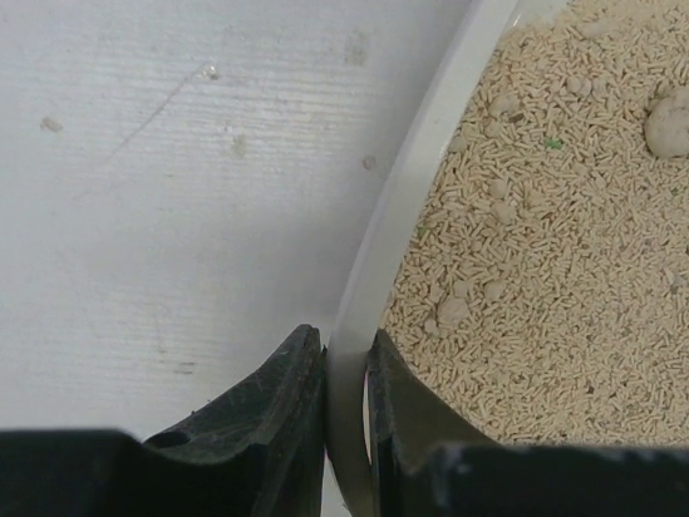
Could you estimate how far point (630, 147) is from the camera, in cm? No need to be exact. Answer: 24 centimeters
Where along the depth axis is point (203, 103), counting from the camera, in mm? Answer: 240 millimeters
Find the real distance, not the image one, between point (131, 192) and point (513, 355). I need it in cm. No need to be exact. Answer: 18 centimeters
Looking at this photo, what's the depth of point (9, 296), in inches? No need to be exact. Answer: 10 inches
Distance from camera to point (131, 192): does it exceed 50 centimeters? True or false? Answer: false
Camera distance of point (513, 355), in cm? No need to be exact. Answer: 24 centimeters
